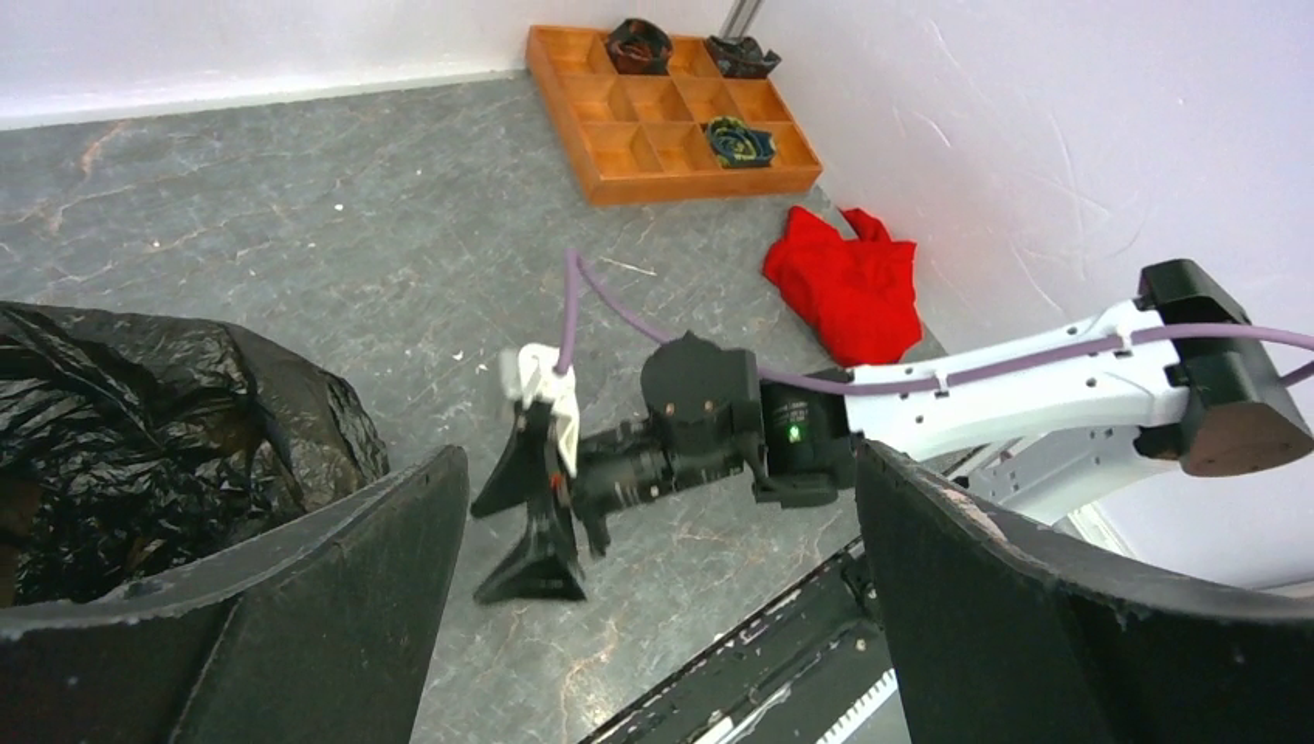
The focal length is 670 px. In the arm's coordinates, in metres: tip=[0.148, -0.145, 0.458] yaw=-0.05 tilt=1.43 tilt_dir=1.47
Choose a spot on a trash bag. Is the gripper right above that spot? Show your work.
Trash bag: pixel (185, 437)
Spot straight below the gripper: (462, 681)
Offset right in the image ≈ -0.155 m
Offset up in the image ≈ 0.067 m
Image right, in the arm's axes = (cos(yaw), sin(yaw)) = (cos(-0.05), sin(-0.05)) = (0.999, -0.050)
Image up, in the arm's axes = (-sin(yaw), cos(yaw)) = (0.050, 0.999)
Move = offset right × image right + offset up × image up = -0.155 × (0.999, -0.050) + 0.067 × (0.050, 0.999) = (-0.151, 0.075) m
New position = tip + move = (0.148, -0.145) + (-0.151, 0.075) = (-0.003, -0.070) m
Length of the move = √((-0.151)² + 0.075²) = 0.169 m
Lined up (within 0.02 m)? 0.169 ≥ 0.02, so no
